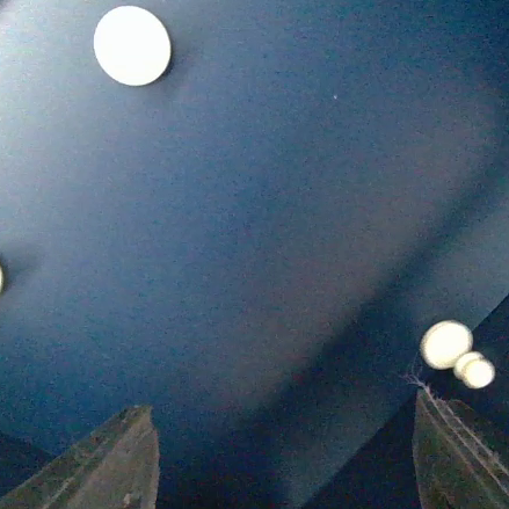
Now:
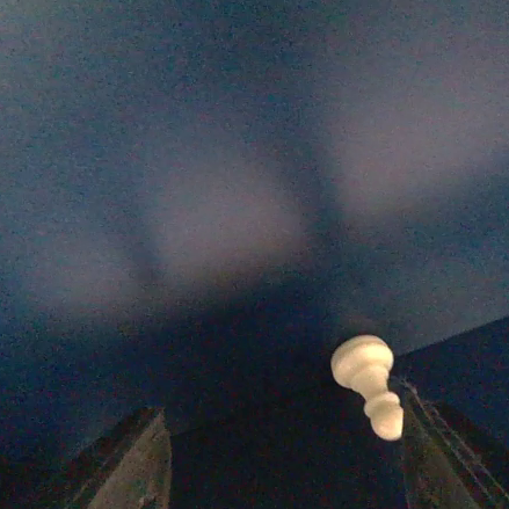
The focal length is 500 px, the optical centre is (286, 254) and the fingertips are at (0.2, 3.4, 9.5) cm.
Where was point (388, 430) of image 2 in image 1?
[478, 379]
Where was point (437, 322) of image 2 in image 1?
[496, 284]
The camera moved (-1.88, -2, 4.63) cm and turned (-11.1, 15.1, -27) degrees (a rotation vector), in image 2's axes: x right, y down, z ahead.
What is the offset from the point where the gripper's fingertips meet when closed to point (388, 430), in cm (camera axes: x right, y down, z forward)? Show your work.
Match in image 1: (478, 379)
Lens distortion: small
With the camera's turn undone = (478, 379) rotated by (11.1, -15.1, 27) degrees = (289, 316)
Shift in y = 316 - 430 = -114 px
Pixels from centre = 316 - 254 = 62 px
Depth = (focal length * move down - pixels from centre * move ahead) / shift = (500 * (-2) - 62 * 4.63) / (-114) = (-1000 - 287.06) / (-114) = -1287.06 / (-114) = 11.3 cm
Right of the camera = (x - centre x) * depth / focal length = (388 - 286) * 11.3 / 500 = 2.3 cm
Down from the camera = (y - centre y) * depth / focal length = (430 - 254) * 11.3 / 500 = 4.0 cm
From the fingertips = (right, down, depth) - fingertips = (2.3, 4.0, 11.3) - (0.2, 3.4, 9.5) = (2.1, 0.6, 1.8) cm
Would the fingertips close on that exact spot? maybe
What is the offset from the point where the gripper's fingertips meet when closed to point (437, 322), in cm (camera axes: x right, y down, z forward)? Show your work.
Match in image 1: (496, 284)
Lens distortion: small
With the camera's turn undone = (496, 284) rotated by (11.1, -15.1, 27) degrees = (345, 247)
Shift in x = 345 - 437 = -92 px
Pixels from centre = 345 - 286 = 59 px
Depth = (focal length * move right - pixels from centre * move ahead) / shift = (500 * (-1.88) - 59 * 4.63) / (-92) = (-940 - 273.17) / (-92) = -1213.17 / (-92) = 13.2 cm
Right of the camera = (x - centre x) * depth / focal length = (437 - 286) * 13.2 / 500 = 4.0 cm
Down from the camera = (y - centre y) * depth / focal length = (322 - 254) * 13.2 / 500 = 1.8 cm
From the fingertips = (right, down, depth) - fingertips = (4.0, 1.8, 13.2) - (0.2, 3.4, 9.5) = (3.8, -1.6, 3.7) cm
Would the fingertips close on that exact spot? no
